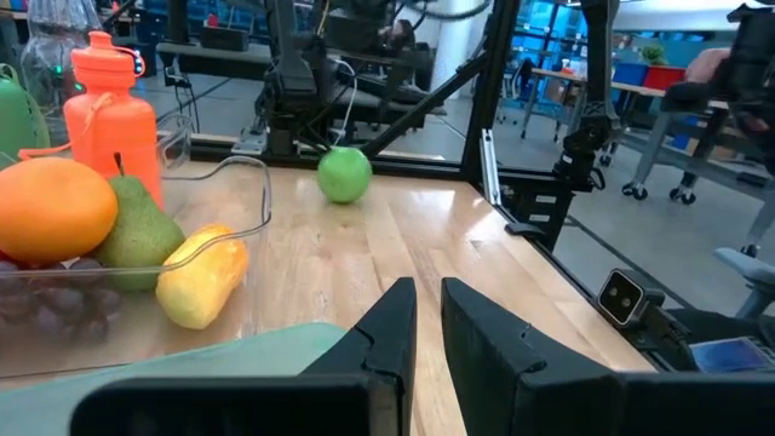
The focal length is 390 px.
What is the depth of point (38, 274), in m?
0.223
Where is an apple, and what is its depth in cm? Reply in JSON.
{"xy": [343, 167], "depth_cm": 56.1}
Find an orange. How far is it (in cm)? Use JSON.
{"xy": [57, 195], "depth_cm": 23.3}
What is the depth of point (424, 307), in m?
0.388
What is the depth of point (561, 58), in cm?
499.8
